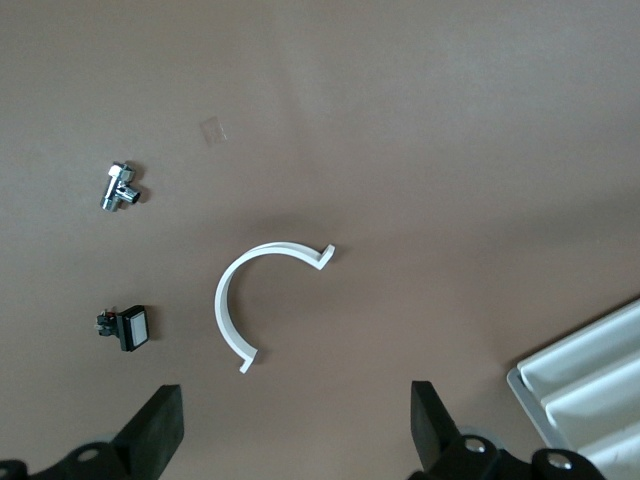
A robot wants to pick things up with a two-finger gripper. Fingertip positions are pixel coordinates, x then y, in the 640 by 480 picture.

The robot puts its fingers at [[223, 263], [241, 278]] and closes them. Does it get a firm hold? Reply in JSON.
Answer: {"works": true}

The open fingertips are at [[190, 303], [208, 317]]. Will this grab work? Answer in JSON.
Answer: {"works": false, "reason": "misses"}

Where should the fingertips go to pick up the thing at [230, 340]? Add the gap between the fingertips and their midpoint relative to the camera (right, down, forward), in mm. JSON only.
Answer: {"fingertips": [[221, 263], [242, 277]], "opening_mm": 30, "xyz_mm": [-112, 33, 475]}

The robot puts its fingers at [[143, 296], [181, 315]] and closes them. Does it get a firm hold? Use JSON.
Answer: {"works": false, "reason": "misses"}

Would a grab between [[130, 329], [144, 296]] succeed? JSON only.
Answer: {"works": false, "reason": "finger_hits_object"}

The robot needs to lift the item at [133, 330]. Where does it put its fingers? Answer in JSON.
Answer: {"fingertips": [[127, 294], [134, 354]]}

